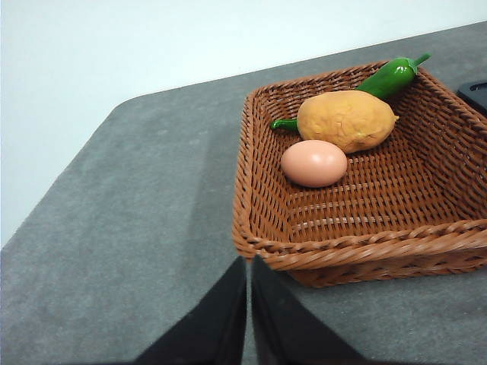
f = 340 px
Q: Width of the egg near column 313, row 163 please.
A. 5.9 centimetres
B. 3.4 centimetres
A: A
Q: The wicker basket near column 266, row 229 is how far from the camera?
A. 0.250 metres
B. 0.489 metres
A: A
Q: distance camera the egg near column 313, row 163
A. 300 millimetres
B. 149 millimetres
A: A
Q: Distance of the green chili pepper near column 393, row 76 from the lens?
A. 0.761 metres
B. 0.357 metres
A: B
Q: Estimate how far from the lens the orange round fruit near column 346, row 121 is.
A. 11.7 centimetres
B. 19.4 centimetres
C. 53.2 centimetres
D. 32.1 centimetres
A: D
